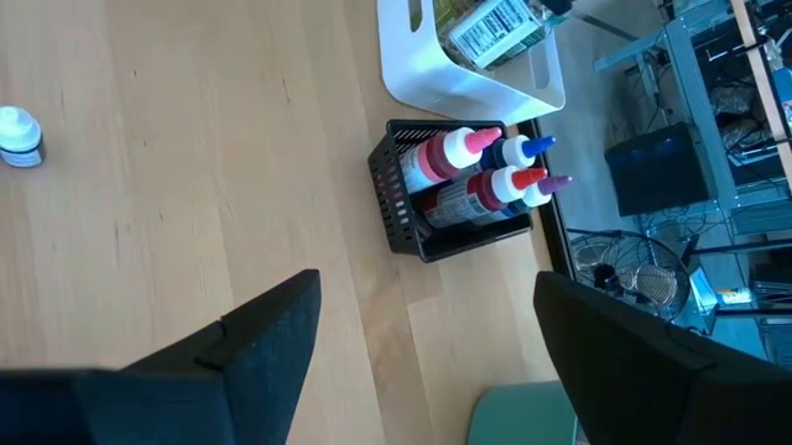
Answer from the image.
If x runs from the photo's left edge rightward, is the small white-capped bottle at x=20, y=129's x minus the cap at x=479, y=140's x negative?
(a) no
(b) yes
(b) yes

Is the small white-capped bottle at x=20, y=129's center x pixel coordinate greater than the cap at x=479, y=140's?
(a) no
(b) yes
(a) no

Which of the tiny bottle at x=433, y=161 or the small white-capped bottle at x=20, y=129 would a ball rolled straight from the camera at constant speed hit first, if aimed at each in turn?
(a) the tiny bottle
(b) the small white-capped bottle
(b) the small white-capped bottle

